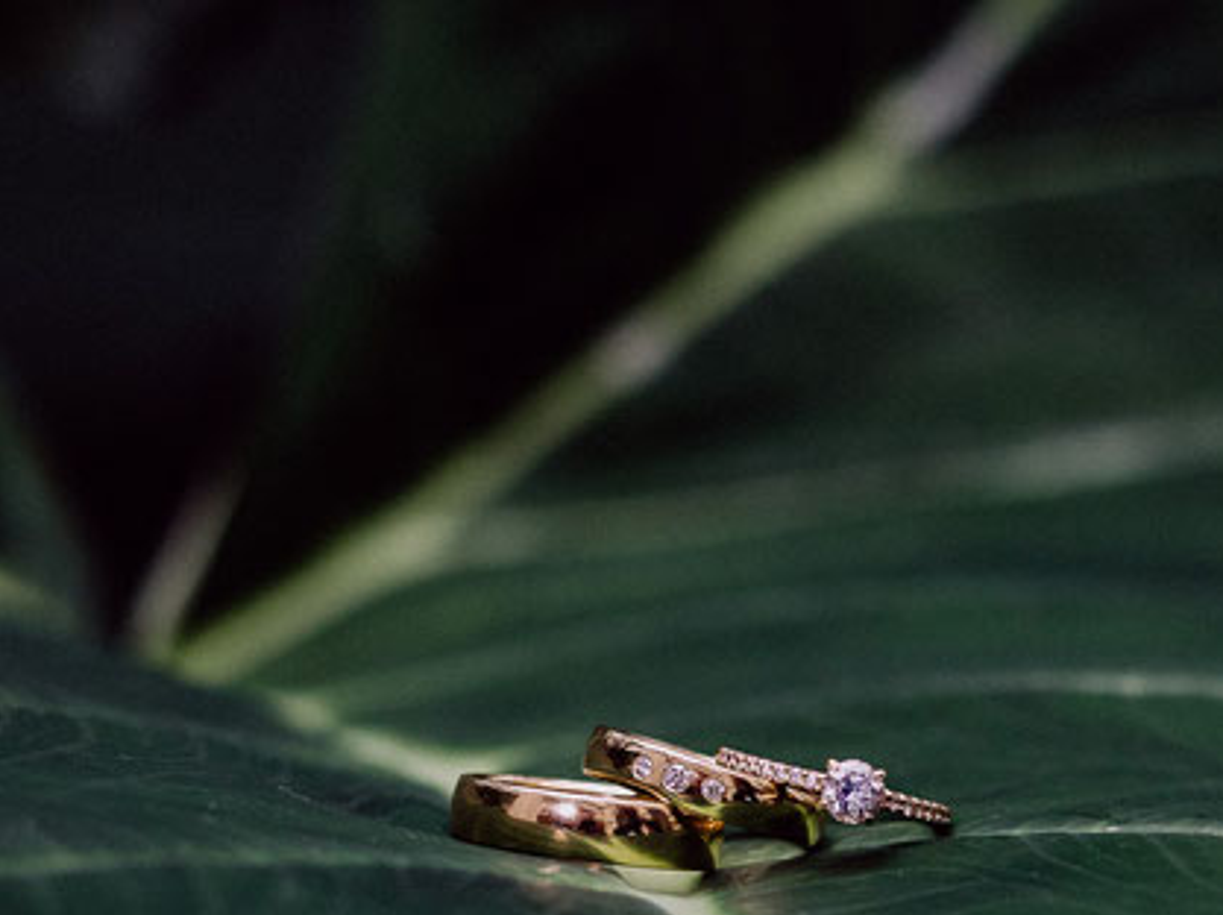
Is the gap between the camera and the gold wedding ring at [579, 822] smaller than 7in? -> Nope
